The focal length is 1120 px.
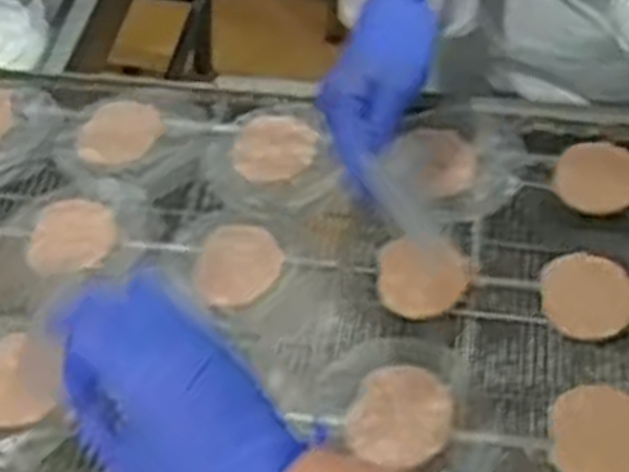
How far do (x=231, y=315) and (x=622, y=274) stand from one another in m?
0.276

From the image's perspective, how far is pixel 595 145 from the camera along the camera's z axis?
87.2 centimetres

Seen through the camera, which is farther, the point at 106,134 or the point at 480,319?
the point at 106,134

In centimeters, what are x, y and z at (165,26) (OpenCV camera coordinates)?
(-32.1, -45.1, 240.8)

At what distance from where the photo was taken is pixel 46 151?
0.904 meters

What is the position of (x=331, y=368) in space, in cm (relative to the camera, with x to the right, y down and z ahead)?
(1.2, 8.9, 76.2)

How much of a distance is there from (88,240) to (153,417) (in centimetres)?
31.5

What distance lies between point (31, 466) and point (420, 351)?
261mm

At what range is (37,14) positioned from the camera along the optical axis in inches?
53.31

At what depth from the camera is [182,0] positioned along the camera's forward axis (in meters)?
2.391

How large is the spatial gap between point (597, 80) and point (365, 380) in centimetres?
39.8

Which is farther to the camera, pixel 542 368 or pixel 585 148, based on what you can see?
pixel 585 148

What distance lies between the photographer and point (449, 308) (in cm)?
79.5

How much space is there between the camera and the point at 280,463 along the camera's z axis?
0.550 m

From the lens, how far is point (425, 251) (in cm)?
80.8

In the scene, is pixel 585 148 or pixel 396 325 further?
pixel 585 148

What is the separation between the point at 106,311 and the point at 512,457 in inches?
11.14

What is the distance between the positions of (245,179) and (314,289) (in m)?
0.124

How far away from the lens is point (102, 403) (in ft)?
1.845

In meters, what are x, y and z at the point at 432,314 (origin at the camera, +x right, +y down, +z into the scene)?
(0.084, 0.055, 0.791)

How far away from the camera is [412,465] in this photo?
0.712 m
